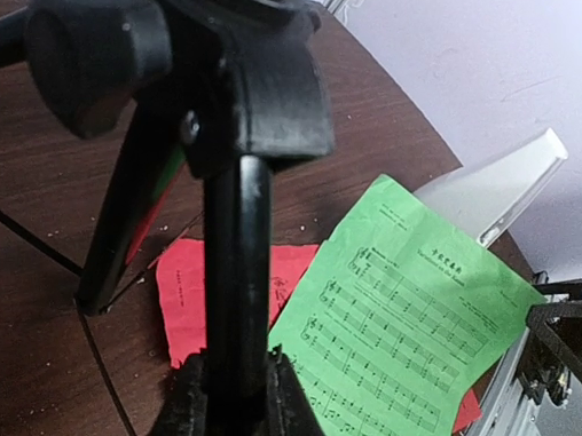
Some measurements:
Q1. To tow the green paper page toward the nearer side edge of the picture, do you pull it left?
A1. no

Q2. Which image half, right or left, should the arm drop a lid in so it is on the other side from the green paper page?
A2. left

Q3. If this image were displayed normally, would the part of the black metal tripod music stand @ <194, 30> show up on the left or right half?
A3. left

